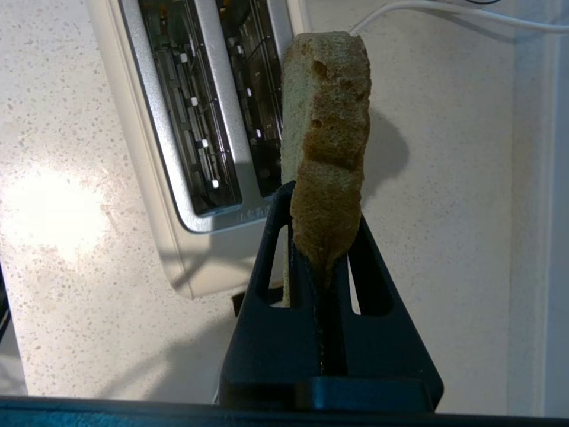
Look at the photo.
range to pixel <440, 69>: 46 cm.
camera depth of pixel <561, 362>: 50 cm.
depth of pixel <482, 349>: 54 cm.
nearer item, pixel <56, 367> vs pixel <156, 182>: Pixel <156, 182>.
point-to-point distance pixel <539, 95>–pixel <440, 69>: 13 cm.
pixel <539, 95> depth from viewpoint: 47 cm.
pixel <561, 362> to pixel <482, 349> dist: 9 cm.
